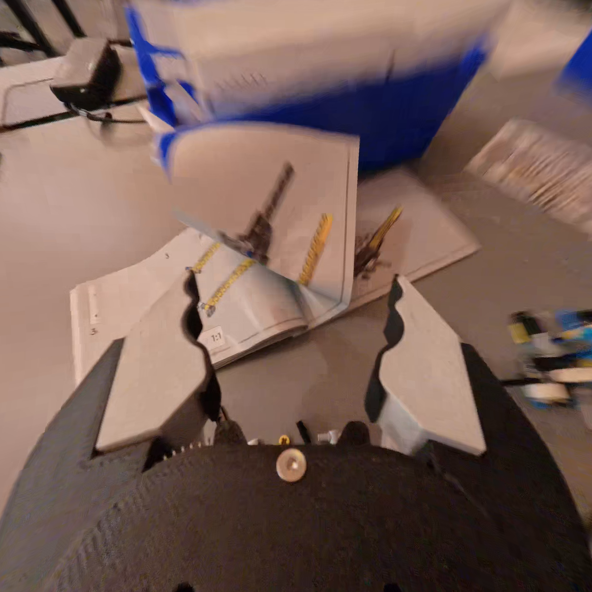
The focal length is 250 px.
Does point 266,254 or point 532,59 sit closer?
point 266,254

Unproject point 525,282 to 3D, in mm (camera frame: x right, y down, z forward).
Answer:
(209, -12, 227)

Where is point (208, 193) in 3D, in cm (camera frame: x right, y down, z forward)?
(-5.7, -6.7, 16.2)

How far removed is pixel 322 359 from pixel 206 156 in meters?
0.17

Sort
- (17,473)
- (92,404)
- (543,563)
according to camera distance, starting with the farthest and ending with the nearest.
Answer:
(17,473)
(92,404)
(543,563)

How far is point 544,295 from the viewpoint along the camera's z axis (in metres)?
0.22

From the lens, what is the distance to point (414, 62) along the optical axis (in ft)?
0.63

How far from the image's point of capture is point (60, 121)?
34.2 centimetres

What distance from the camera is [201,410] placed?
0.223ft

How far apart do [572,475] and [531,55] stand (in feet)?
1.85

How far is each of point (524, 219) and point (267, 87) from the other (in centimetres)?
27.7

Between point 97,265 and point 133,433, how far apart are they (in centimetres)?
25.7

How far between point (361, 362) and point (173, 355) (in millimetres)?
159

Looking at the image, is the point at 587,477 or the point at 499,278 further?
the point at 499,278

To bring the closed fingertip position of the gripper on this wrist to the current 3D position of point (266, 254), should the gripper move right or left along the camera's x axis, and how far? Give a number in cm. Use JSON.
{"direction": "left", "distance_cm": 2.0}

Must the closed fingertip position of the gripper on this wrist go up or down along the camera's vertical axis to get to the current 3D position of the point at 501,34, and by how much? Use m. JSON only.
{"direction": "up", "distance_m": 0.416}

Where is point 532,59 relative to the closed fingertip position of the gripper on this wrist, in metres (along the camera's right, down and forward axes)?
(0.360, -0.346, 0.225)

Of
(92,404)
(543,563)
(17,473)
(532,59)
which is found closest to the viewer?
(543,563)

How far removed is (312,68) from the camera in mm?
171

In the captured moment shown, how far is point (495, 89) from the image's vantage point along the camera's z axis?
0.35 metres

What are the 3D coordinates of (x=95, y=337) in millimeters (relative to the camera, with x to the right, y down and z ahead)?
(-175, 36, 217)

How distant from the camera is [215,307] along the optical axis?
206 mm

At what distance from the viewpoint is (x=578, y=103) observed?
0.33 meters

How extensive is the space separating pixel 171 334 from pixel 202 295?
131 millimetres

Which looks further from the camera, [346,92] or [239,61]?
[346,92]

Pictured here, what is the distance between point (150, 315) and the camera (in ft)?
0.32

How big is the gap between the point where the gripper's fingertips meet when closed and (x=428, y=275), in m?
0.15
